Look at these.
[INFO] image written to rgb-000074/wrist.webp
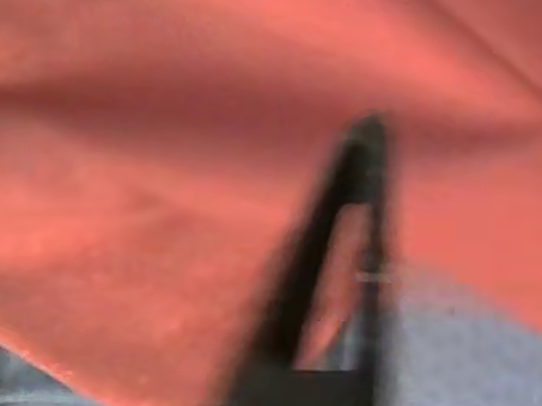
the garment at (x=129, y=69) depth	23.3 cm
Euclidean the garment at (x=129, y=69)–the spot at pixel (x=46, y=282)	8.0 cm
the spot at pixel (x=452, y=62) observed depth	18.7 cm
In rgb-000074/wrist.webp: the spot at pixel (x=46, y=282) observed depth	26.9 cm
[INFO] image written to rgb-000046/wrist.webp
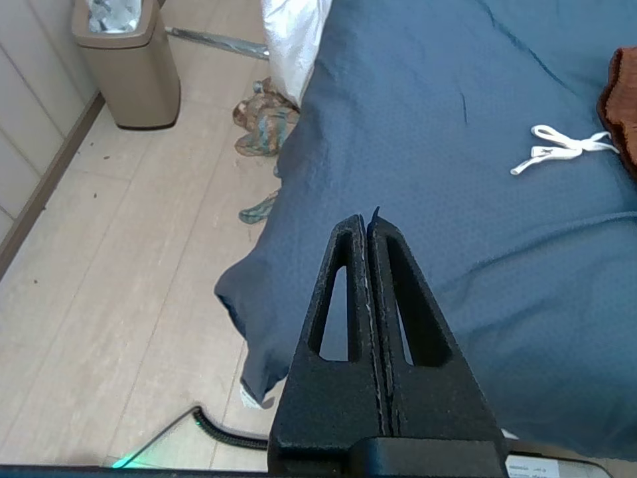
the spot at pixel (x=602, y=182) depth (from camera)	46.7 cm
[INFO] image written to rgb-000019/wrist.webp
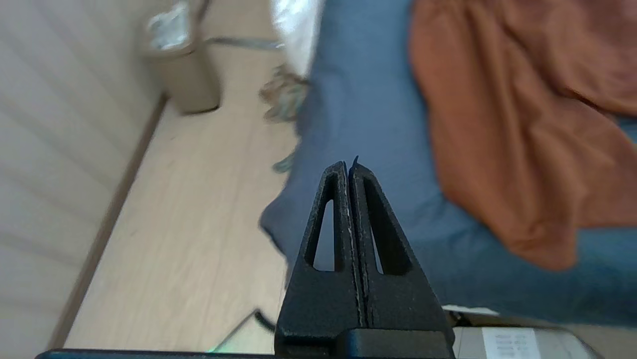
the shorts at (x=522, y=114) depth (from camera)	42.7 cm
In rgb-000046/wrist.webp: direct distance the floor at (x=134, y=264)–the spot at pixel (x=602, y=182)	97.8 cm
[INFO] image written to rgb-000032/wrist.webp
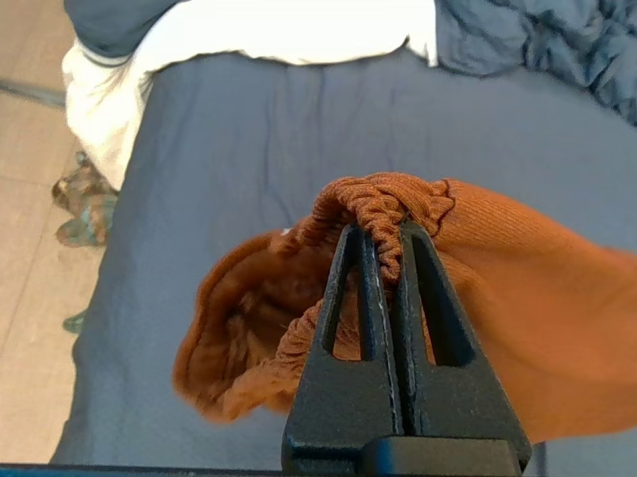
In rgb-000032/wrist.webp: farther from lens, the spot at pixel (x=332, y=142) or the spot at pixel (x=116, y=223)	The spot at pixel (x=332, y=142)
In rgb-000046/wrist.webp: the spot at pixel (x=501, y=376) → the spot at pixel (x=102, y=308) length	90.8 cm
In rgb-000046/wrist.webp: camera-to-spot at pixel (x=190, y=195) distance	111.8 cm
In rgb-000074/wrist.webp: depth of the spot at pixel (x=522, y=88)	18.3 cm
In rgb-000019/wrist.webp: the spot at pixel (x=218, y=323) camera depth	81.6 cm
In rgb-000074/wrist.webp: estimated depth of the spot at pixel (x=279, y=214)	21.4 cm
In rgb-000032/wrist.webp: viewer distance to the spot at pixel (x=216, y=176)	61.0 cm
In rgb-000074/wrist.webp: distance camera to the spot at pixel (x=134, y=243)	25.5 cm
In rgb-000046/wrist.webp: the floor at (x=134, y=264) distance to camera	106.6 cm
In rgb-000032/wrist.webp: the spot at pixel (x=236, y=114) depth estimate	65.8 cm
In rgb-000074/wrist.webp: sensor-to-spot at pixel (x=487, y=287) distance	20.8 cm
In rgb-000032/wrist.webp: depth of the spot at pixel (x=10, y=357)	97.9 cm
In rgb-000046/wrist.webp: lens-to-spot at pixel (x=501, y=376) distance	42.4 cm
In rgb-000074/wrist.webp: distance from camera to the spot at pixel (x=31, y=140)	24.0 cm
